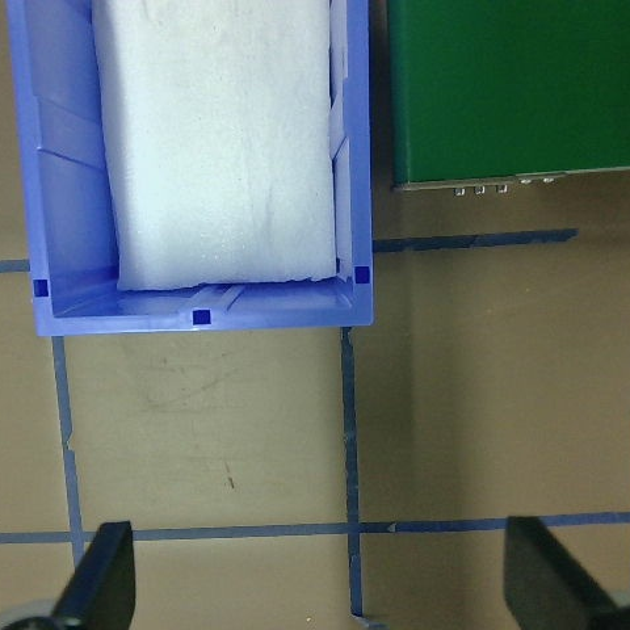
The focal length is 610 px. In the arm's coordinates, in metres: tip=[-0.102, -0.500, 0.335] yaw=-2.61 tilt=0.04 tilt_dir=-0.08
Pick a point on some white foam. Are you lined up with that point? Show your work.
White foam: at (215, 97)
Where the gripper would land: (299, 349)
Offset right in the image ≈ -0.059 m
Offset up in the image ≈ 0.191 m
Image right, in the arm's axes = (cos(yaw), sin(yaw)) = (cos(-2.61), sin(-2.61)) = (-0.862, -0.507)
Image up, in the arm's axes = (-sin(yaw), cos(yaw)) = (0.507, -0.862)
Move = offset right · image right + offset up · image up = -0.059 · (-0.862, -0.507) + 0.191 · (0.507, -0.862) = (0.148, -0.135) m
Target = tip + move = (-0.102, -0.500) + (0.148, -0.135) = (0.046, -0.635) m
Distance to move = √(0.148² + (-0.135)²) = 0.200 m
Lined up (within 0.02 m)? 0.200 ≥ 0.02, so no
